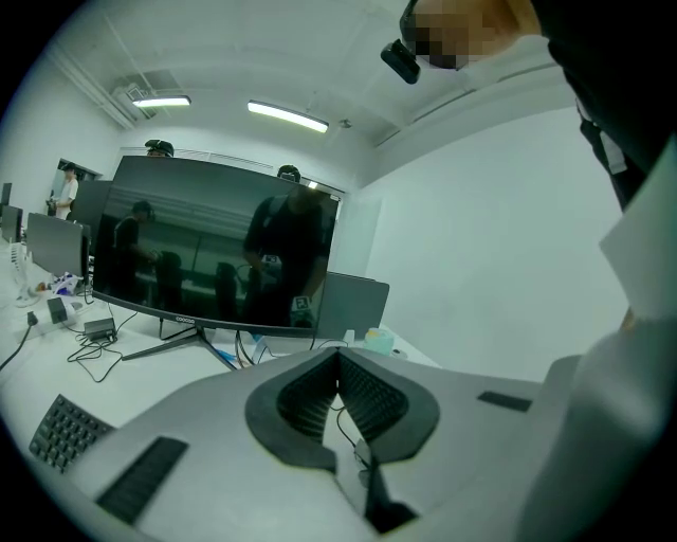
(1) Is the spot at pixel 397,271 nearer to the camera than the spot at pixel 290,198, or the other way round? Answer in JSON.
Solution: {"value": "spot at pixel 290,198"}
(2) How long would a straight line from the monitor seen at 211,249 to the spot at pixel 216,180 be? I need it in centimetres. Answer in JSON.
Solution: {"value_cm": 15.2}
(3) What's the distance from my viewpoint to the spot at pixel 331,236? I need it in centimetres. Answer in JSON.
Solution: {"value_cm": 39.2}
